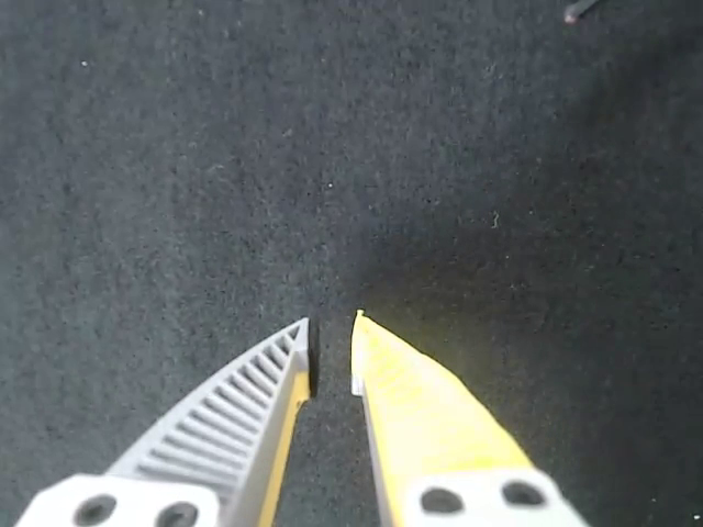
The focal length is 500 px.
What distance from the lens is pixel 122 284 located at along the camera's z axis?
147 mm

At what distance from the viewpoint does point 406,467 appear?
79mm

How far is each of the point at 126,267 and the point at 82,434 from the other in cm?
5.6

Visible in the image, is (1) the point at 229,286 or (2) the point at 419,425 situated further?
(1) the point at 229,286

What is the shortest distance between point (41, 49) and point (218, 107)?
51mm

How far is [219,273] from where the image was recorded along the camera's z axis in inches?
5.69

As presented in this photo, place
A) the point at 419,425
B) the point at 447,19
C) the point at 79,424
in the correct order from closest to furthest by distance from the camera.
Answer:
the point at 419,425, the point at 447,19, the point at 79,424

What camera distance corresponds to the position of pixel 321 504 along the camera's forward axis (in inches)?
6.13

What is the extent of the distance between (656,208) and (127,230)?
0.147 metres

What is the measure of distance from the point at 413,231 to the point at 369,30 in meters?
0.054

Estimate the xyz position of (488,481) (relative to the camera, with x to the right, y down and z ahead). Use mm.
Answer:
(21, 32, 71)

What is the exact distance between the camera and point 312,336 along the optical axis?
14.6cm

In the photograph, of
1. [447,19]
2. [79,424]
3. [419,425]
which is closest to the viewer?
[419,425]

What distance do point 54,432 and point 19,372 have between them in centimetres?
2.1

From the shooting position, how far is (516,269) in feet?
0.460

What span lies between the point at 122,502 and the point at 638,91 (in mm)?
147

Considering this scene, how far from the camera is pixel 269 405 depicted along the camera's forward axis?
3.72 inches

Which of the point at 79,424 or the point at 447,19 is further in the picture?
the point at 79,424

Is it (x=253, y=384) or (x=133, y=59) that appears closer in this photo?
(x=253, y=384)

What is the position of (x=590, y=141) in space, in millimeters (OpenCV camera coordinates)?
(67, -31, 134)

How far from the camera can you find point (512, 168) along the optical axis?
0.136 metres

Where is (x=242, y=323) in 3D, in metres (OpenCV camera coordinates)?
(-0.029, 0.019, 0.147)

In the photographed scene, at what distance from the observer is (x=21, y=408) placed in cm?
15.5
